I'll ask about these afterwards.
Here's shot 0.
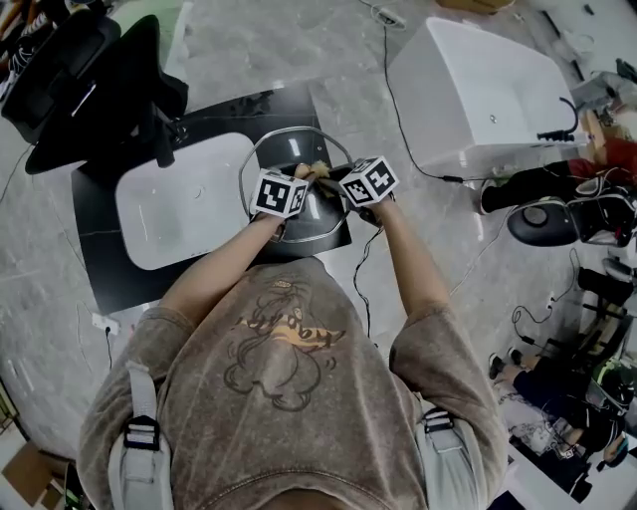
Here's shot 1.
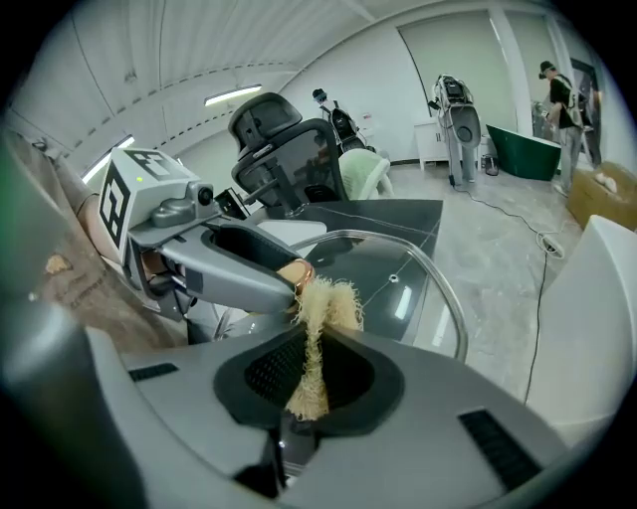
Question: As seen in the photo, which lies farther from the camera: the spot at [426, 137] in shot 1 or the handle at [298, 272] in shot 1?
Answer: The spot at [426, 137] in shot 1

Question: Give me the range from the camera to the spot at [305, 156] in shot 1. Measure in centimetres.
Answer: 56.6cm

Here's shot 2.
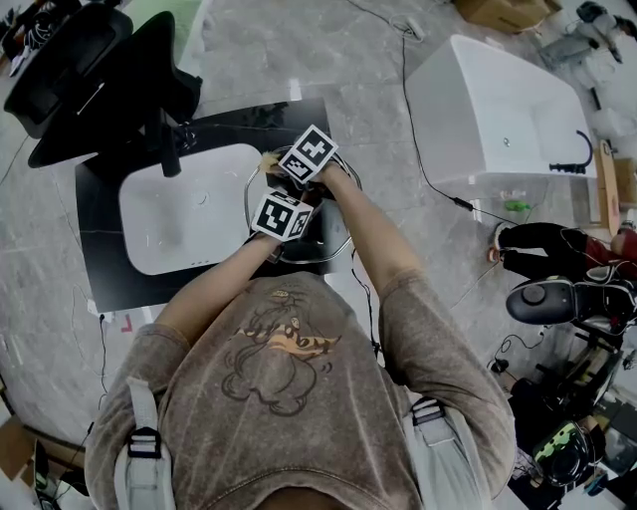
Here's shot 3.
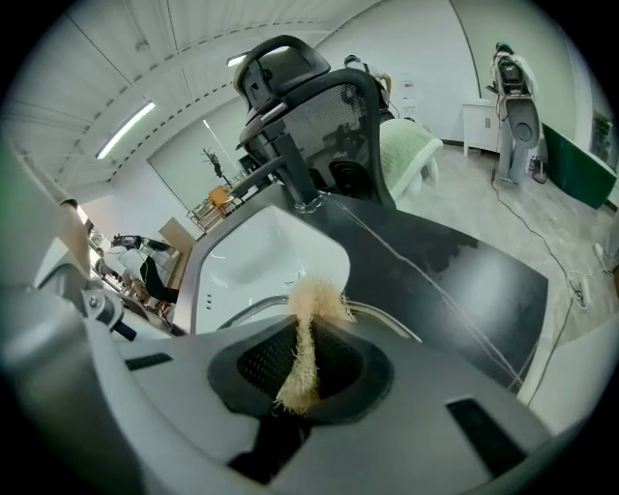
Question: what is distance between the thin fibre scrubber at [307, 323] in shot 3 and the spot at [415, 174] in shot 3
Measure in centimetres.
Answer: 72.1cm

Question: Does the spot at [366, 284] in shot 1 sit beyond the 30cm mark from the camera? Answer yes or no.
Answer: No

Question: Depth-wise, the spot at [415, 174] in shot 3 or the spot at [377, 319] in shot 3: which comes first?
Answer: The spot at [377, 319] in shot 3

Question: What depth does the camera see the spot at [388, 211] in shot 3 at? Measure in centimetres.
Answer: 20.0cm

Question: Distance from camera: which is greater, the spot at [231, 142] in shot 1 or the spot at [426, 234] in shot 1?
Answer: The spot at [231, 142] in shot 1

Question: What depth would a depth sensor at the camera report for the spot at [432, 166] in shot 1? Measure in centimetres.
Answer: 203.3cm

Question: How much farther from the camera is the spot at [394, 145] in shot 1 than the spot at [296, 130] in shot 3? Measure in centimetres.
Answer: 199.7cm

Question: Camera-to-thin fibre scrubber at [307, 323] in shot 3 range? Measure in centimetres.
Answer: 9.5cm

